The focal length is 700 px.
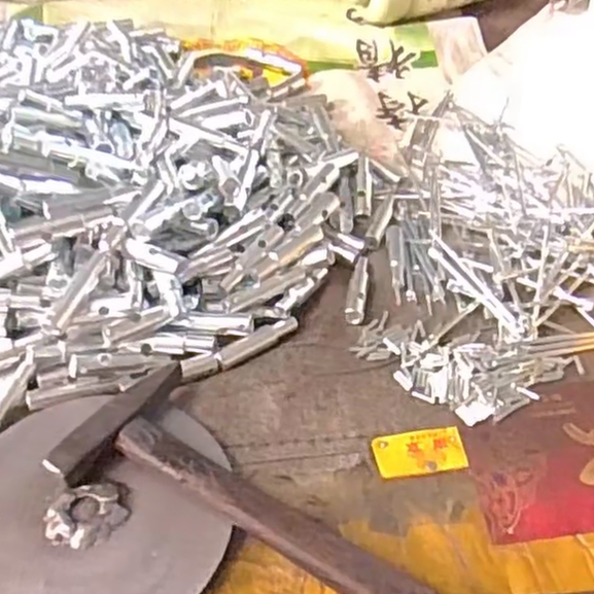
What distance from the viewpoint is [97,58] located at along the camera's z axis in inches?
20.81

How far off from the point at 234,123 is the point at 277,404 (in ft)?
0.67

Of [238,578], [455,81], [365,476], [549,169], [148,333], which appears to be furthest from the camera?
[455,81]

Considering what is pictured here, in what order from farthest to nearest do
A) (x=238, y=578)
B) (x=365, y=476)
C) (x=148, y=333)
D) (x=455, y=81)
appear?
1. (x=455, y=81)
2. (x=148, y=333)
3. (x=365, y=476)
4. (x=238, y=578)

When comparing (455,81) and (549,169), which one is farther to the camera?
(455,81)

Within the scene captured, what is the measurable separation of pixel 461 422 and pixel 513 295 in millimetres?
96

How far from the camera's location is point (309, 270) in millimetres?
417

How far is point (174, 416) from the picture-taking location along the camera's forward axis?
35.2 cm

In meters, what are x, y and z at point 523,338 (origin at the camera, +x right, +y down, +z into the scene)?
(0.132, 0.024, 0.398)

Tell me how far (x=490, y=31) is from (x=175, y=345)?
46.6 centimetres

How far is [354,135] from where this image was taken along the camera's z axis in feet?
1.78

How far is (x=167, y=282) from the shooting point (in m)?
0.39

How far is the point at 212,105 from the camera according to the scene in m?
0.49

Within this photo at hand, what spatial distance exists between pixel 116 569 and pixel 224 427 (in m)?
0.09

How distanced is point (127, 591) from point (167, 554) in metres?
0.02

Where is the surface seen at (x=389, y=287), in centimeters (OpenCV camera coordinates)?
(5.8, -0.5, 42.8)

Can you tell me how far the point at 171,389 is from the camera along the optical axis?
1.181ft

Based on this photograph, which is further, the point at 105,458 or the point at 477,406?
the point at 477,406

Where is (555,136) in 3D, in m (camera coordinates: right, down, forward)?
(0.205, -0.127, 0.546)

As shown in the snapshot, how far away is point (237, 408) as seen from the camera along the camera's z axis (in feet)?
1.20

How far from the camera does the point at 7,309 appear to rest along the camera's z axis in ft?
1.22

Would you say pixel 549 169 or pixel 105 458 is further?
pixel 549 169

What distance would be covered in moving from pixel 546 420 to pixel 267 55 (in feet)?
1.33
